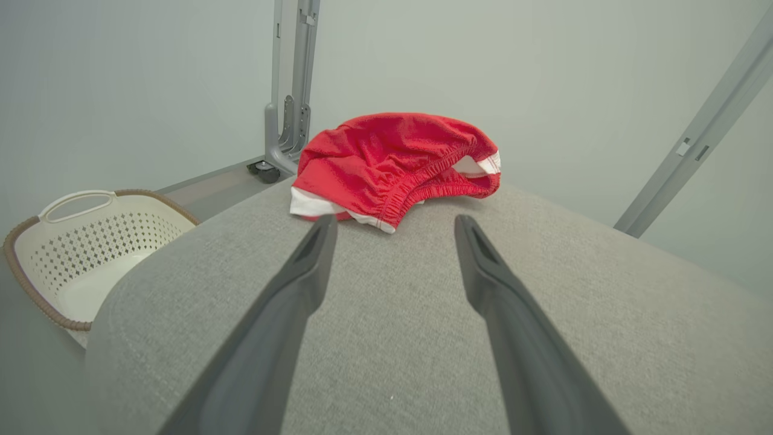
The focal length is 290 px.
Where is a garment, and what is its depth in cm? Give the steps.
Location: (392, 163)
Edges: (298, 170), (500, 177)
Apparent size = √((500 - 298)² + (177 - 170)²) = 202 px
Actual size ≈ 24.1 cm
Depth = focal length × actual size / apparent size = 290 × 24.1 / 202 = 34.6 cm
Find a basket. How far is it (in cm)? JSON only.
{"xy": [85, 254], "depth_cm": 59.9}
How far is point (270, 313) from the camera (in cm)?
6.8
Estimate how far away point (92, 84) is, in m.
0.529
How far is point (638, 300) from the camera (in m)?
0.300
